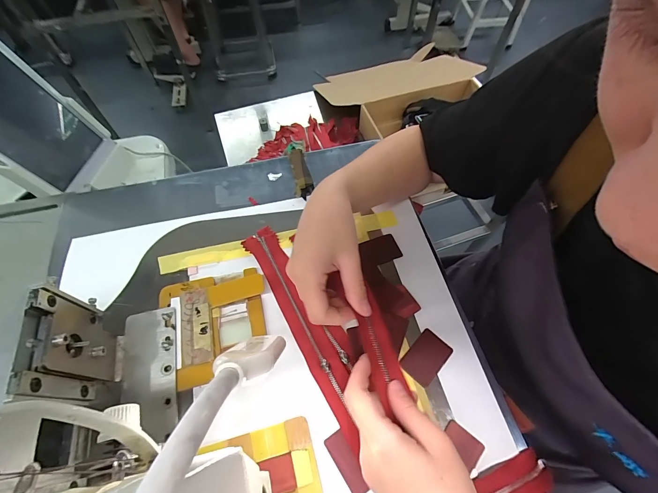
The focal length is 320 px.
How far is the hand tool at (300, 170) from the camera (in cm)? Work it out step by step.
Opposite edges: (292, 141), (306, 199)
True size across the line of sight ≈ 8.5 cm
Apparent size = √((306 - 292)² + (199 - 141)²) = 60 px
Distance from the camera = focal length · true size / apparent size = 320 · 8.5 / 60 = 45.3 cm
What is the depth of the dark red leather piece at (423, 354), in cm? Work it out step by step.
Opposite edges: (441, 339), (411, 377)
True size across the line of sight ≈ 5.0 cm
Apparent size = √((441 - 411)² + (377 - 339)²) = 48 px
Distance from the camera = focal length · true size / apparent size = 320 · 5.0 / 48 = 33.3 cm
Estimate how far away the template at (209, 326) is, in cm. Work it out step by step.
Opposite edges: (159, 307), (264, 283)
True size across the line of sight ≈ 11.5 cm
Apparent size = √((264 - 159)² + (307 - 283)²) = 108 px
Distance from the camera = focal length · true size / apparent size = 320 · 11.5 / 108 = 34.1 cm
